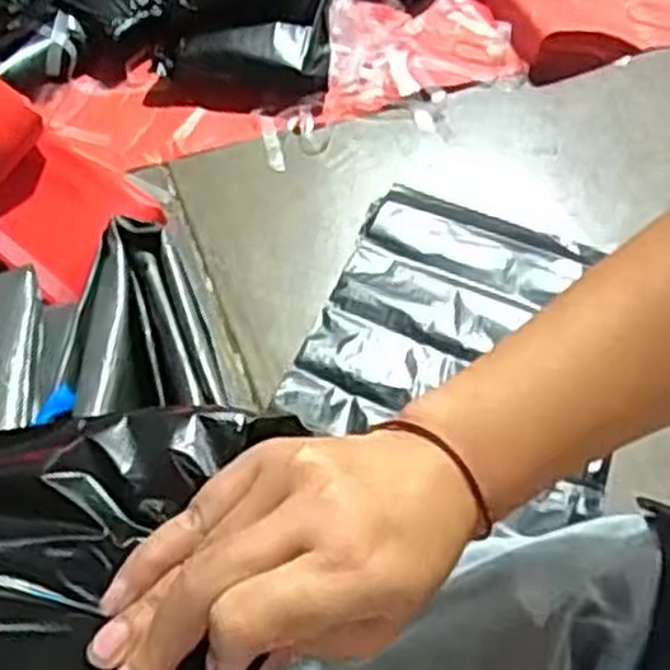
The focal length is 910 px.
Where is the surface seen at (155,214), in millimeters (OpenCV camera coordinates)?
(-213, -144, 1059)

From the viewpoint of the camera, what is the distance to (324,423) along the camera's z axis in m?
0.972

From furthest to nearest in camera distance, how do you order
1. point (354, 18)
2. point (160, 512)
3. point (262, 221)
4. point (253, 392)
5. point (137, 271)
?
point (354, 18), point (262, 221), point (253, 392), point (137, 271), point (160, 512)

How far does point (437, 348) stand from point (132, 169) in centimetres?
45.8

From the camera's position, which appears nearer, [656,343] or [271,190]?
[656,343]

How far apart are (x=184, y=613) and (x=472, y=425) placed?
12.8cm

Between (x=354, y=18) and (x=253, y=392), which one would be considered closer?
(x=253, y=392)

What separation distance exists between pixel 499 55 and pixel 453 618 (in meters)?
0.981

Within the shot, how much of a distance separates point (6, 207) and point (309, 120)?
406mm

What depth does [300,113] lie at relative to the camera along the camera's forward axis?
1.197 m

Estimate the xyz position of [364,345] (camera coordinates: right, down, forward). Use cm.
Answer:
(3.0, 0.7, 102.0)

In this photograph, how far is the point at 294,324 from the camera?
1.065 m

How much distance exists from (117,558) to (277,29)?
3.486 feet

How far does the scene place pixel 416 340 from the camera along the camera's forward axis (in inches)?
40.52

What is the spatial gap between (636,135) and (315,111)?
1.385 ft

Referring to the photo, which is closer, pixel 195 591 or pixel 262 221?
pixel 195 591

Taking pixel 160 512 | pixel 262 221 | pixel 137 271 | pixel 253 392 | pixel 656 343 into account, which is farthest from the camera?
pixel 262 221

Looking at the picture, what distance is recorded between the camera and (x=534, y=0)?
1289 mm

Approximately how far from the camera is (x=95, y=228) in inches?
41.18

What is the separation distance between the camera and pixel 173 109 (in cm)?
120.6

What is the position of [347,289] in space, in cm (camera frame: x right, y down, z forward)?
(1.3, -5.6, 105.9)

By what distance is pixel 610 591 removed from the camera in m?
0.452

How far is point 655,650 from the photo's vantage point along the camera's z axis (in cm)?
43.7
